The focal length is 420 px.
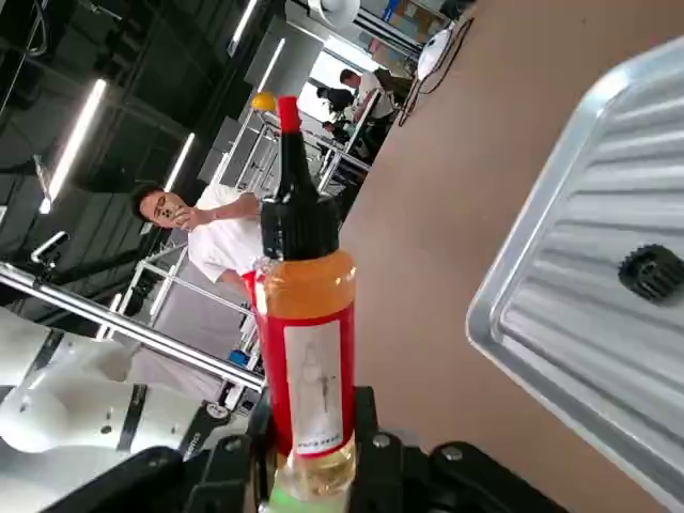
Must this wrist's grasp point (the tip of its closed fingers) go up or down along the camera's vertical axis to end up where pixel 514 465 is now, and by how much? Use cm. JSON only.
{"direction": "down", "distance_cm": 4.8}

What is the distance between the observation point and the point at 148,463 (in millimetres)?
100

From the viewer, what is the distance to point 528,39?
1.572 feet

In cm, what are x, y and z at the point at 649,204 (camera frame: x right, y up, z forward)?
(14.7, 2.6, 19.7)

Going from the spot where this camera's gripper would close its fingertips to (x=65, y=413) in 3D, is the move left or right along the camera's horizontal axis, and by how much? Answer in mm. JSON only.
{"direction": "left", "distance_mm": 378}

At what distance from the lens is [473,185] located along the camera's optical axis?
42.9cm

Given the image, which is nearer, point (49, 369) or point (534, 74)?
point (534, 74)

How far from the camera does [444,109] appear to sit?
0.722m

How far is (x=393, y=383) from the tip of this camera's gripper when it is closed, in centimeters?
24.5

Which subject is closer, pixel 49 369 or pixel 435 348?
pixel 435 348

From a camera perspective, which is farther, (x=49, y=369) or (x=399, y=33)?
(x=399, y=33)

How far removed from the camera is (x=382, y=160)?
3.695 feet

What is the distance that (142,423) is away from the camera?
63.0cm

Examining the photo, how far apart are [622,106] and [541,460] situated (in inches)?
8.25

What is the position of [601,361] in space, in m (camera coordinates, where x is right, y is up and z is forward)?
(0.113, -0.046, 0.181)

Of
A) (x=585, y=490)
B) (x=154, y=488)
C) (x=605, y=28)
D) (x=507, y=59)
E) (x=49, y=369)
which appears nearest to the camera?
(x=154, y=488)

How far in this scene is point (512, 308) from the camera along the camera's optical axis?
26.1cm

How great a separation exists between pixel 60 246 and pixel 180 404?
85.8 centimetres

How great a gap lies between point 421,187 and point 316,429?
0.529 m

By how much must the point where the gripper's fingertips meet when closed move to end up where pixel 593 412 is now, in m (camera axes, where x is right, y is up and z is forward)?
(0.112, -0.009, 0.015)

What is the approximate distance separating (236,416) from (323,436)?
2.114 ft

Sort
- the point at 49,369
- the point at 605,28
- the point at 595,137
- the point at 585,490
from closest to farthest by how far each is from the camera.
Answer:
the point at 585,490
the point at 595,137
the point at 605,28
the point at 49,369

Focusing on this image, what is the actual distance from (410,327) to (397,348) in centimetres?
2.7

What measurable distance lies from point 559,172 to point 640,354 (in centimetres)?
14.5

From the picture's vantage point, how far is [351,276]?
121mm

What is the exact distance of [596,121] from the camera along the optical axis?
26.6 cm

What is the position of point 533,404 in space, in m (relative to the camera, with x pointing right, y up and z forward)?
(0.097, -0.075, 0.210)
